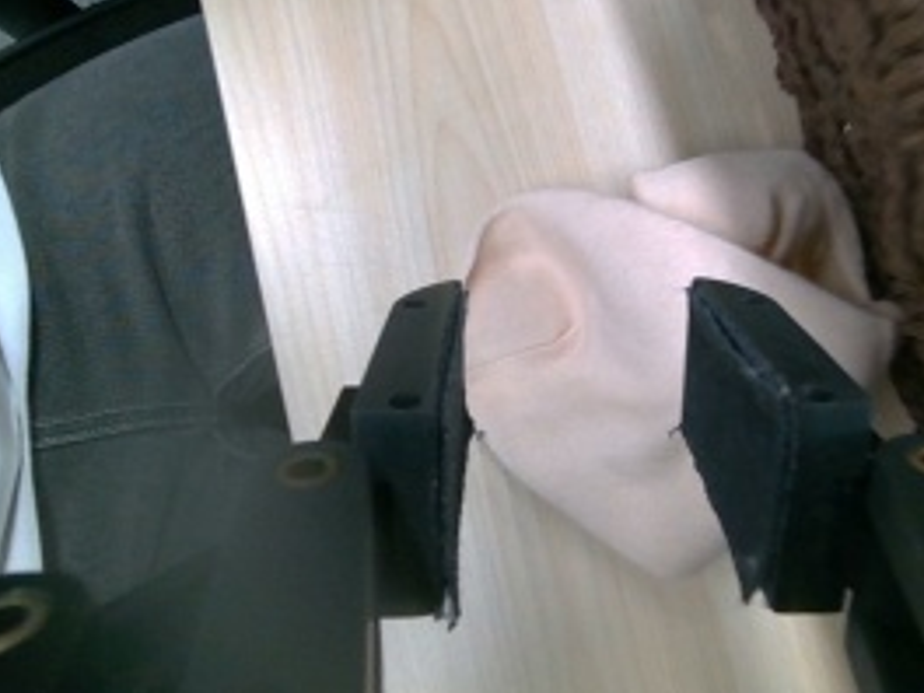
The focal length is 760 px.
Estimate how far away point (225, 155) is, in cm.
34.2
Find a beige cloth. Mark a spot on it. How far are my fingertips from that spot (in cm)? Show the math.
Where the fingertips would meet: at (570, 341), depth ≈ 11.2 cm
Beige cloth: at (589, 260), depth ≈ 19.6 cm
Forward = object depth − fingertip depth = 19.6 − 11.2 = 8.4 cm
Right of the fingertips ≈ 1.2 cm
Down from the fingertips ≈ -1.6 cm
Straight-line distance = √(forward² + right² + down²) = √(8.4² + 1.2² + (-1.6)²) = 8.6 cm
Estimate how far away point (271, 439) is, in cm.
37.1
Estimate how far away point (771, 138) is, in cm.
19.8
